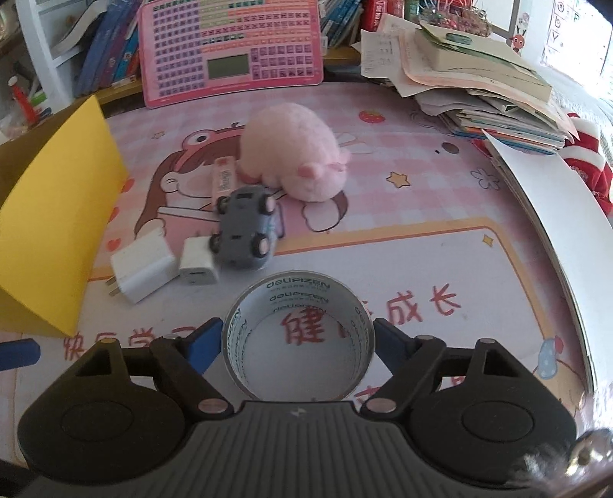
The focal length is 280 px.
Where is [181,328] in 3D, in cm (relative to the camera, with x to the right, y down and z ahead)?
(-8.5, 5.5, 19.6)

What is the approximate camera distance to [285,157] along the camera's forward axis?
0.225 m

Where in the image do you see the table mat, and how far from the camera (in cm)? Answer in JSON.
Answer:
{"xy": [441, 245], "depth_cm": 23.2}

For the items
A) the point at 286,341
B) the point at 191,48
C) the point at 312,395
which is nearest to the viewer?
the point at 312,395

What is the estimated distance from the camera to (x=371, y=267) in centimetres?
22.2

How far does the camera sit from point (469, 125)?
31.6 centimetres

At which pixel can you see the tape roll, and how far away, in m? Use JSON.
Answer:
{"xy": [298, 337], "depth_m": 0.192}

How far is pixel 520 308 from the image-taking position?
0.628ft

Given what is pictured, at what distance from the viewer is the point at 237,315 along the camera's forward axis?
5.54 inches

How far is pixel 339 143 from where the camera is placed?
12.64 inches

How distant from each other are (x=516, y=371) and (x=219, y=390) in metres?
0.163

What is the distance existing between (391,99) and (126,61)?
20.79 inches

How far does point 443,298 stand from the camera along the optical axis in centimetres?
20.4

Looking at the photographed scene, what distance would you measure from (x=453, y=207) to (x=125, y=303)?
321mm

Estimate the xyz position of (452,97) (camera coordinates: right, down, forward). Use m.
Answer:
(0.209, -0.210, 0.295)

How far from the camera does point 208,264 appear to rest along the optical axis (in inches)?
7.83

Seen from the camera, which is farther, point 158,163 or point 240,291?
point 158,163

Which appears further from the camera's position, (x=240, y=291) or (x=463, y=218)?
(x=463, y=218)

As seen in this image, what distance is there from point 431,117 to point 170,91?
1.430ft
